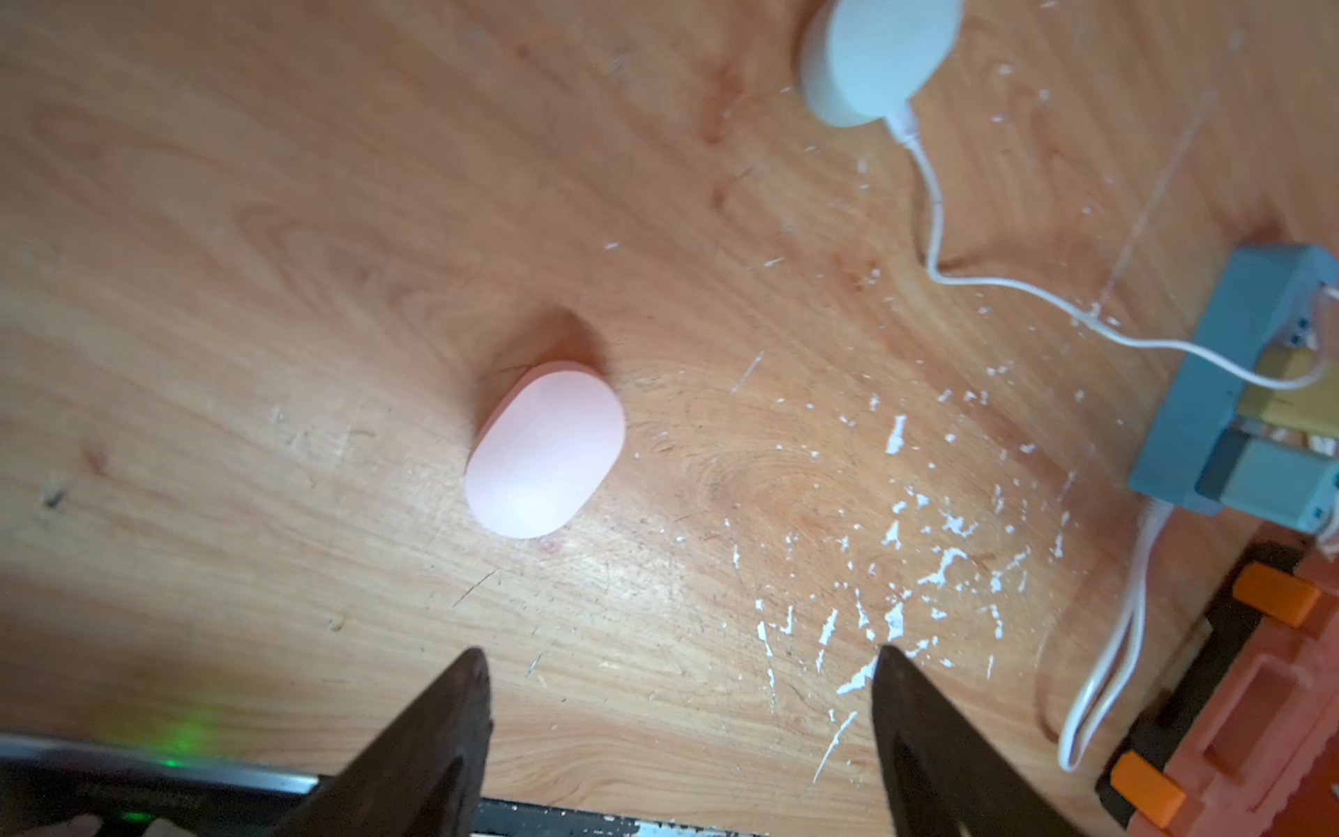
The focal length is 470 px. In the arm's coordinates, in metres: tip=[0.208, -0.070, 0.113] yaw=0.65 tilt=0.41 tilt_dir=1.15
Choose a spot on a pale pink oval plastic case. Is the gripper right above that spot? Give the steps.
Pale pink oval plastic case: at (551, 440)
Where the gripper would land: (599, 499)
Gap right in the image ≈ -0.015 m
Gap up in the image ≈ 0.023 m
Image right, in the arm's axes = (cos(yaw), sin(yaw)) = (cos(0.65), sin(0.65)) = (0.796, 0.605)
Image up, in the arm's axes = (-sin(yaw), cos(yaw)) = (-0.605, 0.796)
Move = gap right × image right + gap up × image up = -0.015 × (0.796, 0.605) + 0.023 × (-0.605, 0.796) = (-0.026, 0.009) m
Goal = tip + move = (0.208, -0.070) + (-0.026, 0.009) = (0.182, -0.061) m
Distance to move = √((-0.026)² + 0.009²) = 0.028 m
Lined up (within 0.02 m)? 0.028 ≥ 0.02, so no
